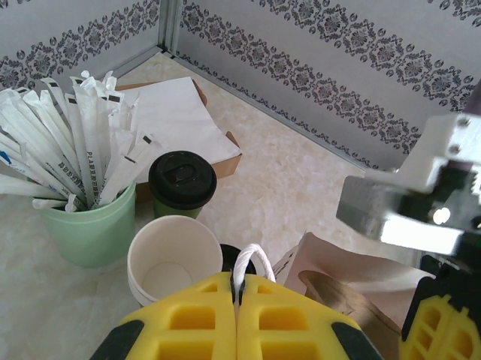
[request] Suppose the black-lidded green cup located at x=182, y=181 were carried across to the other side of the gripper. Would the gripper then be to the right of it, as the camera sees it?
[reply] no
[request] Trimming the picture strip by strip from its top, does the open paper cup located at x=174, y=259 survive longer than the black-lidded green cup located at x=182, y=181?
[reply] yes
